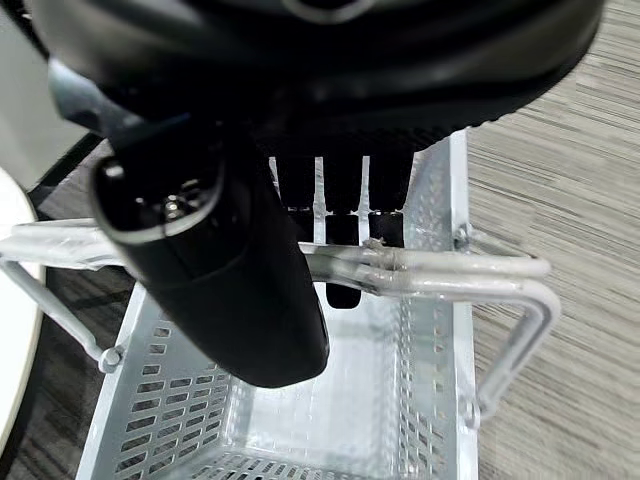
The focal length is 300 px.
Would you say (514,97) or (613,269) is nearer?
(514,97)

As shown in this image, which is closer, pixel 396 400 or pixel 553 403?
pixel 396 400

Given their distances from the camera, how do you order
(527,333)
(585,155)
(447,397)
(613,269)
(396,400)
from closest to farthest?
(527,333) → (447,397) → (396,400) → (613,269) → (585,155)

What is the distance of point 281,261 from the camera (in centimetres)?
6.3

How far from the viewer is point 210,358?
0.234ft

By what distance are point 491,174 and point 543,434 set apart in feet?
1.95

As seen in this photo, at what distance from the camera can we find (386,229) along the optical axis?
137 mm

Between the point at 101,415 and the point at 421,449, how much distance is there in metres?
0.25

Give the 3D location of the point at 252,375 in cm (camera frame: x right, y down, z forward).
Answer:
(-1.7, 3.3, 7.8)

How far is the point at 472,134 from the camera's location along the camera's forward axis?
0.86 meters

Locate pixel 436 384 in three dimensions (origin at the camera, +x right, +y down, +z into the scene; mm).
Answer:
(89, 102, 228)

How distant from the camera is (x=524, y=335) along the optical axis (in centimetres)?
13.3

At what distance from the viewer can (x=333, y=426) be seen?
16.02 inches

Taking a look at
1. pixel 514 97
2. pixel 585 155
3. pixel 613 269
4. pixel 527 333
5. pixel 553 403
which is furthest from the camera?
pixel 585 155

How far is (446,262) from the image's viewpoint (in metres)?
0.10

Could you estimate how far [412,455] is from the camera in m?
0.28

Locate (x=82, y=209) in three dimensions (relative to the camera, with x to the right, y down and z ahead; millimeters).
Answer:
(-679, -116, 868)

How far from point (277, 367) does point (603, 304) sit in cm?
82.1

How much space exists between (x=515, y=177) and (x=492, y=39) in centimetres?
89.7

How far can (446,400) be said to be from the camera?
0.675ft

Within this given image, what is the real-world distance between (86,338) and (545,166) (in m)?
0.99

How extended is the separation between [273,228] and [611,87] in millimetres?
1285
